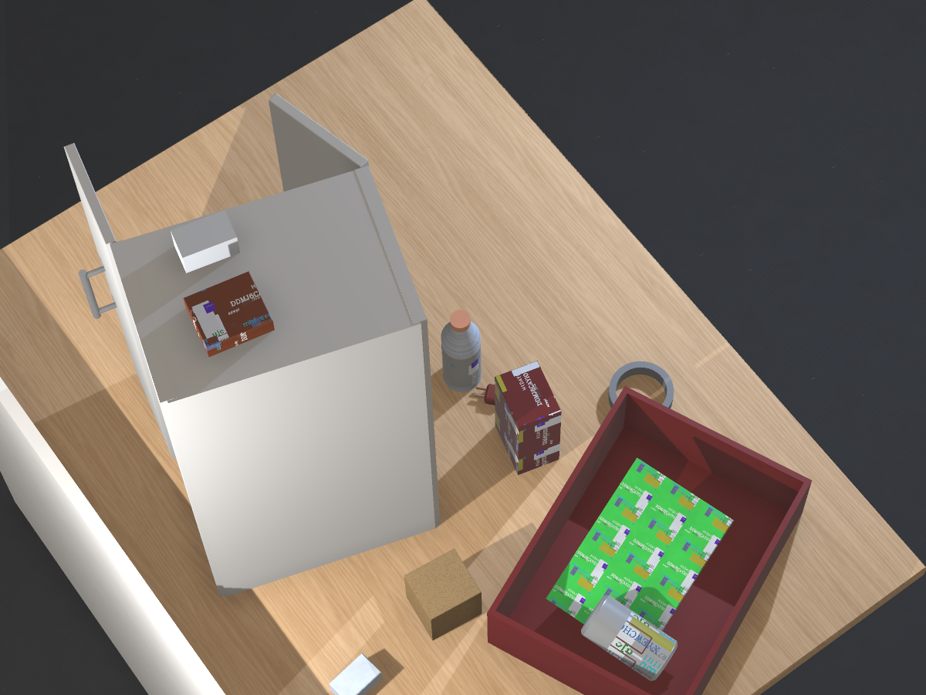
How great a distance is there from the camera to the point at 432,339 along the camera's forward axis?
3.50 meters

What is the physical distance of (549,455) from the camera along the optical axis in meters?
3.37

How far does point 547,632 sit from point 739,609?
287 mm

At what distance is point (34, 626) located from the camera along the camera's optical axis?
4.16 m

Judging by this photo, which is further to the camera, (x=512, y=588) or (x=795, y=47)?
(x=795, y=47)

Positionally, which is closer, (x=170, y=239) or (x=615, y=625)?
(x=170, y=239)

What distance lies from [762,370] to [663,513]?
1.19 meters

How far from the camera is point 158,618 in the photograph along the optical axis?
124.24 inches

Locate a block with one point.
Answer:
(205, 241)

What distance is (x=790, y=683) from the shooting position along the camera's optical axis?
4.09 m

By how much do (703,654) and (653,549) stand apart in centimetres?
17.1

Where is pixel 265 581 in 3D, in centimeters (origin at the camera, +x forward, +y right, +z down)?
(331.0, -28.5, 33.6)

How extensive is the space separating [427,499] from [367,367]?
0.47 metres

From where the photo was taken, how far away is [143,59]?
4716 millimetres

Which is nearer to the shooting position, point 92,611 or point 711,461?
point 711,461

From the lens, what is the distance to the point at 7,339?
138.10 inches

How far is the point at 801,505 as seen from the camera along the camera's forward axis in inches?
129.17

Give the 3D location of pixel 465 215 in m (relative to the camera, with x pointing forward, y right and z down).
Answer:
(3.594, 0.004, -0.207)
